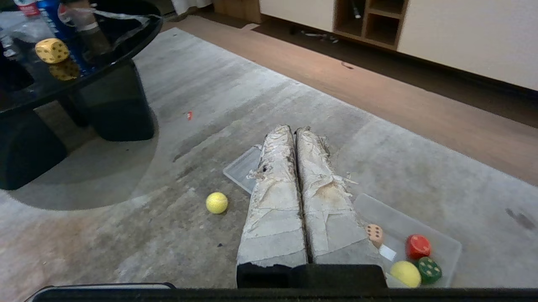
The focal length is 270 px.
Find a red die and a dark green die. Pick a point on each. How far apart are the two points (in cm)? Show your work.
Red die: pixel (418, 246), depth: about 67.0 cm
Dark green die: pixel (428, 269), depth: about 62.7 cm
Gap across the image: about 4.1 cm
Depth gap = 67.0 - 62.7 = 4.3 cm
Distance = sqrt(gap across the image^2 + depth gap^2) = sqrt(4.1^2 + 4.3^2) = 5.9 cm
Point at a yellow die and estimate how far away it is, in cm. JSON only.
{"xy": [51, 50], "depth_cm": 70.4}
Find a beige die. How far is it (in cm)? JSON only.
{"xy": [375, 234], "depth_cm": 70.2}
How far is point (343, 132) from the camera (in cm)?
105.8
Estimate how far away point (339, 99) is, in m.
1.216
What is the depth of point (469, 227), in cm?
74.6
